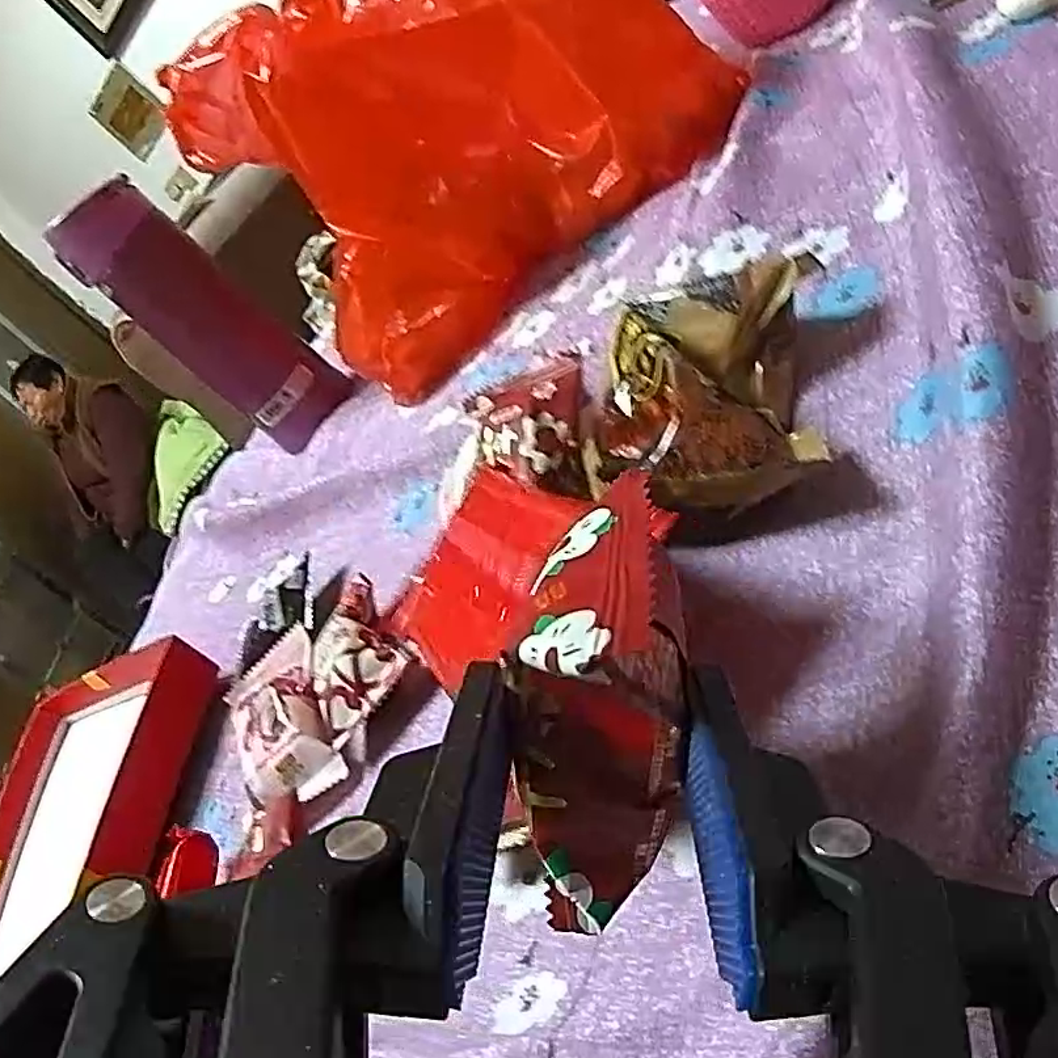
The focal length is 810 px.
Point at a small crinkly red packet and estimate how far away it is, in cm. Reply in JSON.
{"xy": [601, 622], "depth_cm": 11.3}
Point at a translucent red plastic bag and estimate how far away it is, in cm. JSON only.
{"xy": [470, 95], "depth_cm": 35.8}
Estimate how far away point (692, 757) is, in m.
0.105
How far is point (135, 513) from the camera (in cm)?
230.1
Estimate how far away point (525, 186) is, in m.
0.372
